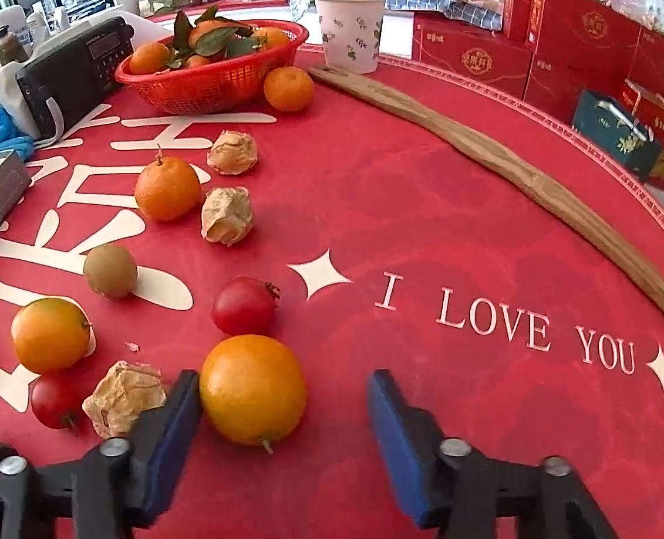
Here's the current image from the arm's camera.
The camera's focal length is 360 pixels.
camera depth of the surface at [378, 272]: 0.16 m
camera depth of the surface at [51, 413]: 0.10 m
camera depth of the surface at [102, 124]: 0.27 m
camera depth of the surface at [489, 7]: 1.05 m
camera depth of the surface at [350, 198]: 0.19 m
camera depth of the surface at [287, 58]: 0.25 m
